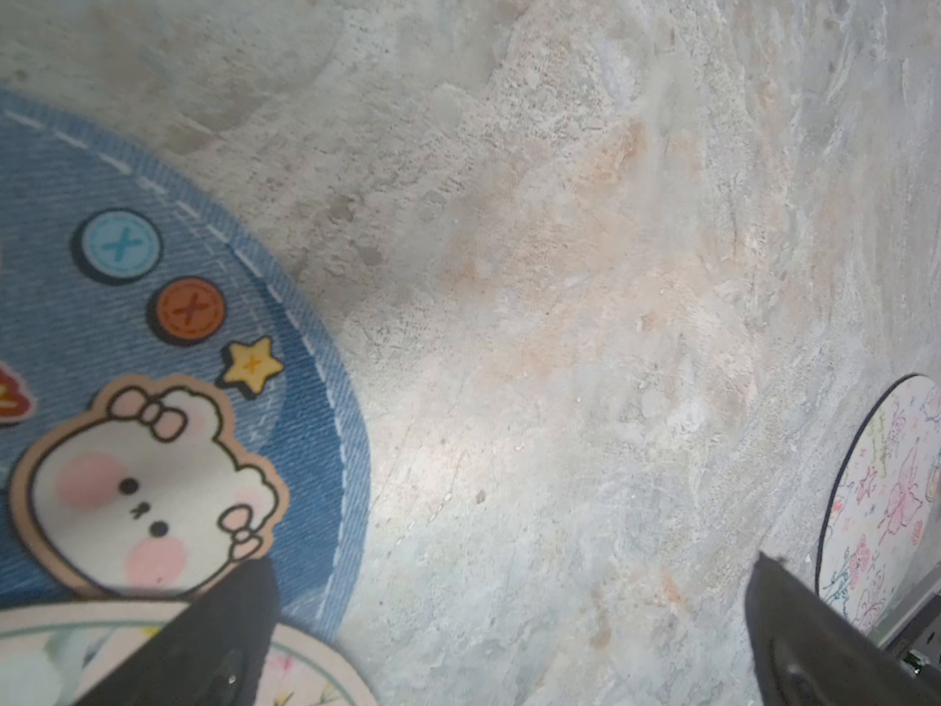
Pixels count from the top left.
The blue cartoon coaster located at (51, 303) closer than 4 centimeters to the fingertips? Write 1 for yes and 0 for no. 0
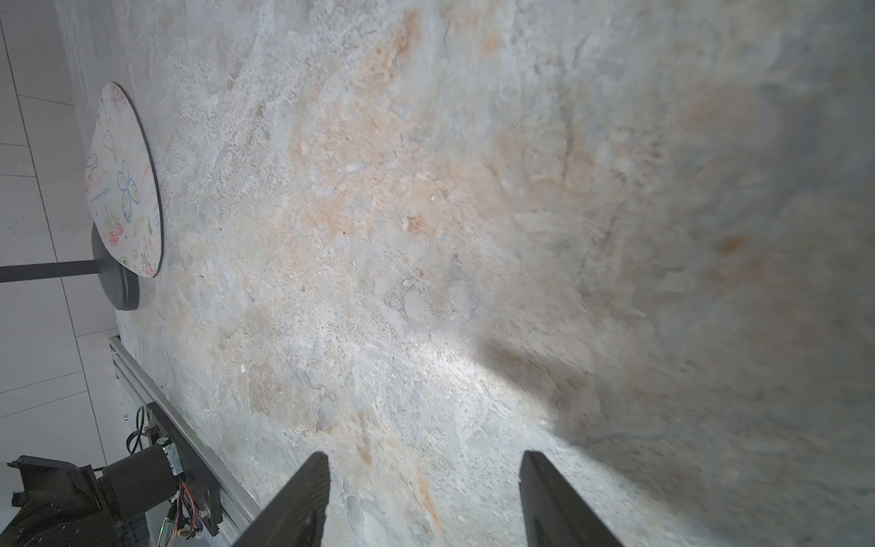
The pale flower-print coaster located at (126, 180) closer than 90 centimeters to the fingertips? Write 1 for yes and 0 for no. 1
